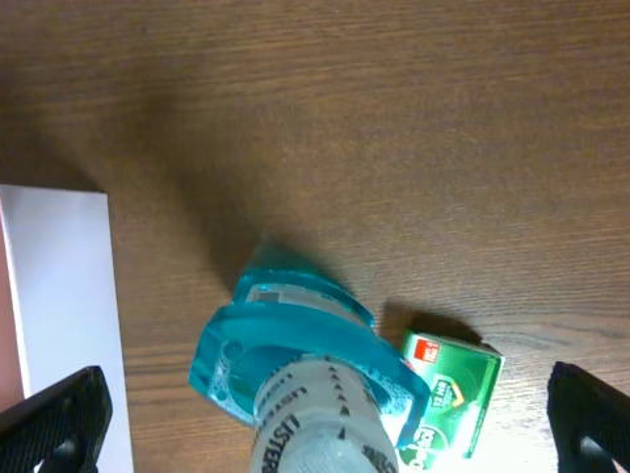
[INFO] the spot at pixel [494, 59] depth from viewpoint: 255 mm
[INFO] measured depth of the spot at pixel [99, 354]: 225 mm
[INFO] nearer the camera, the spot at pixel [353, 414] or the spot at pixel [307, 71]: the spot at pixel [353, 414]
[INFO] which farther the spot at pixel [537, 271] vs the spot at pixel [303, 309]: the spot at pixel [537, 271]
